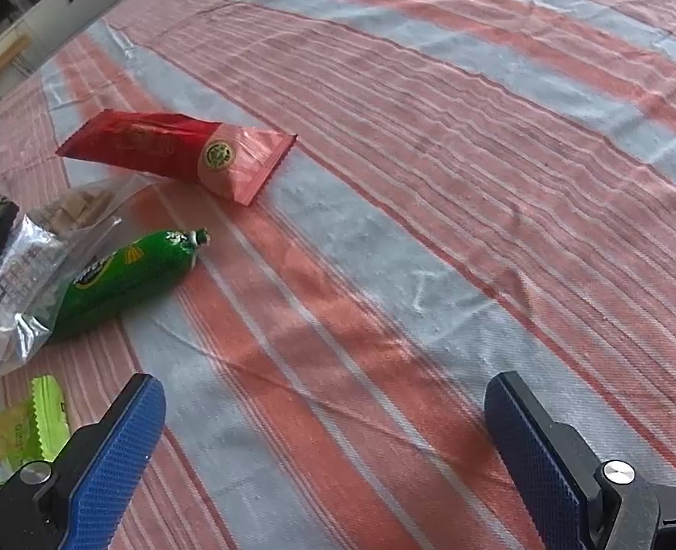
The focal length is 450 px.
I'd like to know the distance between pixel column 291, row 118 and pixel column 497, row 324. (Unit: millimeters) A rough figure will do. 137
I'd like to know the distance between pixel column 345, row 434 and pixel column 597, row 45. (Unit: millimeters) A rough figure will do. 206
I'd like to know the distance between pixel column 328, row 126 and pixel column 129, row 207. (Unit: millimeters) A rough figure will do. 107
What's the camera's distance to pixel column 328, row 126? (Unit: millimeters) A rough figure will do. 194
